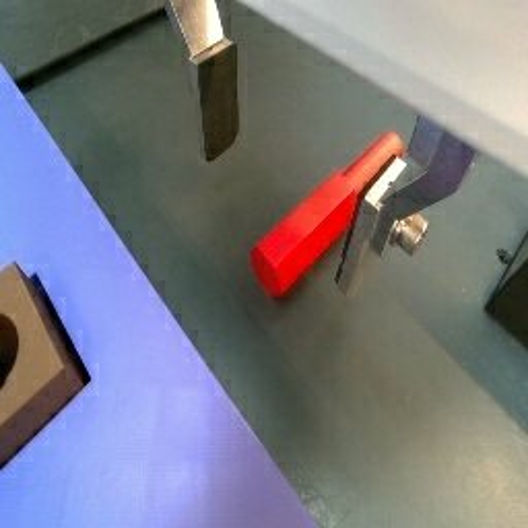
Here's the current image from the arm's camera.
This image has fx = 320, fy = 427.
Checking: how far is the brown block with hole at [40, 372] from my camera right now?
About 2.8 in.
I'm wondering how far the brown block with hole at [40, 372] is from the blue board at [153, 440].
About 1.1 in.
